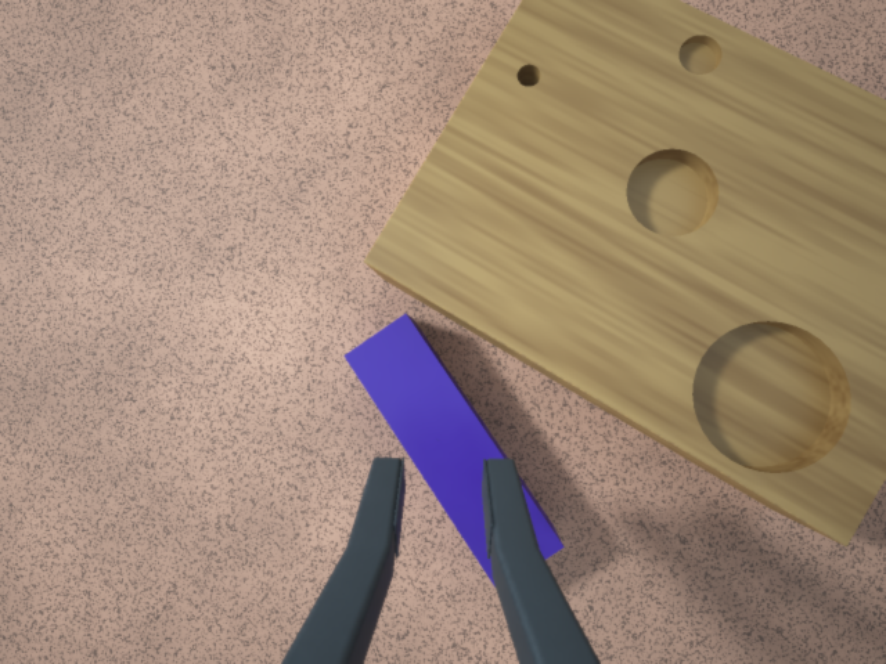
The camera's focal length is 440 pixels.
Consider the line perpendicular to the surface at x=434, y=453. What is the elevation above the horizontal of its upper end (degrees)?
~90 deg
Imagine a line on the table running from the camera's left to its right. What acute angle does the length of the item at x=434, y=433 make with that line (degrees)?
~56 deg
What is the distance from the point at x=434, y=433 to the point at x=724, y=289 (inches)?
~4.7 inches
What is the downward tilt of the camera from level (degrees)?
~84 deg
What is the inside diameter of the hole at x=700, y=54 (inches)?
~0.6 inches
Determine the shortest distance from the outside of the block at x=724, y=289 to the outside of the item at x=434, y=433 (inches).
~0.3 inches
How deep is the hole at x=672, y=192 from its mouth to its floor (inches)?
~0.3 inches
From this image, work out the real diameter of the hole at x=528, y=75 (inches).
~0.3 inches
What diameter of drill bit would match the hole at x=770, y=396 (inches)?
~2.1 inches
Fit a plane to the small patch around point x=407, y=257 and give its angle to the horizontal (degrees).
~0 deg
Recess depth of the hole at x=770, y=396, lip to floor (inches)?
~0.3 inches
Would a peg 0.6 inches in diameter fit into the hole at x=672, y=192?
yes
